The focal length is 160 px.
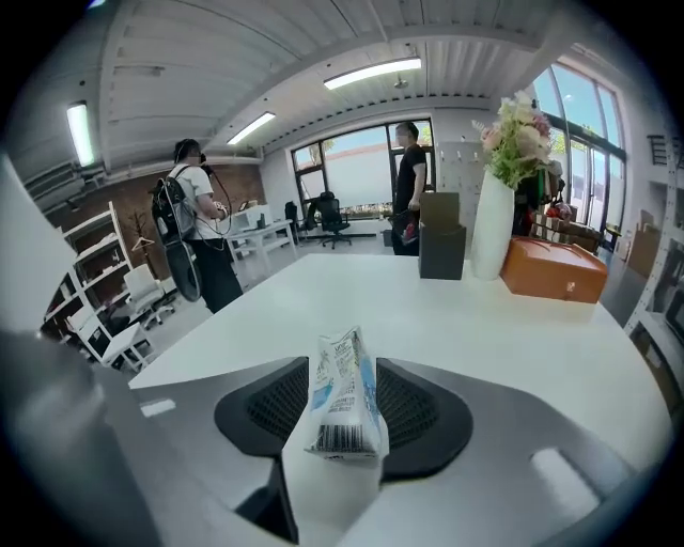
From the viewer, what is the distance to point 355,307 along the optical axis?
246mm

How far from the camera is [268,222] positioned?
1771 mm

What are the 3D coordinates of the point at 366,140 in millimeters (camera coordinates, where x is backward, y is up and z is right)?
(-2927, 3078, 546)

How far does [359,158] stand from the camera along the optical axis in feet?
10.466

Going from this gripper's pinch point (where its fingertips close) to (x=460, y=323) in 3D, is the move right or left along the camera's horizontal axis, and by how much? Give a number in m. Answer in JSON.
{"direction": "right", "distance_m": 0.160}

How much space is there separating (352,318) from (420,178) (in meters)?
1.444

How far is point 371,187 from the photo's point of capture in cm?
340.5

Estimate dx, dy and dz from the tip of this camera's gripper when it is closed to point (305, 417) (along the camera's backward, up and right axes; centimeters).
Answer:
(-0.8, -6.8, -2.5)

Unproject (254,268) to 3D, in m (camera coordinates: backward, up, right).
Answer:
(-2.884, 0.197, -1.658)

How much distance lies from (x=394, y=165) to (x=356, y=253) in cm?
219.6

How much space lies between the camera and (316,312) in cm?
24.6

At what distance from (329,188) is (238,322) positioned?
14.095 ft

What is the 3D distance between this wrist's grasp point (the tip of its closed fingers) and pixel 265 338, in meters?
0.143

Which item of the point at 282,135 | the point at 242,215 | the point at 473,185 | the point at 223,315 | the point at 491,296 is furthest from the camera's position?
the point at 282,135

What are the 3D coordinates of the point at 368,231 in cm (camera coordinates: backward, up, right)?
(-365.6, 111.2, 62.3)

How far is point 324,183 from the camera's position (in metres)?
3.780

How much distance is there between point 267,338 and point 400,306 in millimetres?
195

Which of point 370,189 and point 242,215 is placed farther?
point 370,189

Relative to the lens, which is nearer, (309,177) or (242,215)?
(242,215)

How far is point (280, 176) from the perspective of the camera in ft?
12.590

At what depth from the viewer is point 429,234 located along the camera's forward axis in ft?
0.869

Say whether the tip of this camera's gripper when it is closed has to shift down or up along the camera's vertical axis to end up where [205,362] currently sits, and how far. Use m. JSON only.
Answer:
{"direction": "down", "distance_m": 0.060}

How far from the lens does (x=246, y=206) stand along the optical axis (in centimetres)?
174.9

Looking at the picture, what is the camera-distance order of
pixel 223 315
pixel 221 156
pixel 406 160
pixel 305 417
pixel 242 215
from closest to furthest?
pixel 305 417 < pixel 223 315 < pixel 406 160 < pixel 242 215 < pixel 221 156

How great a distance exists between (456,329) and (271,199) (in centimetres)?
522.0

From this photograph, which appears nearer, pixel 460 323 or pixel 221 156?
pixel 460 323

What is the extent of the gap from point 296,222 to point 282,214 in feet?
2.110
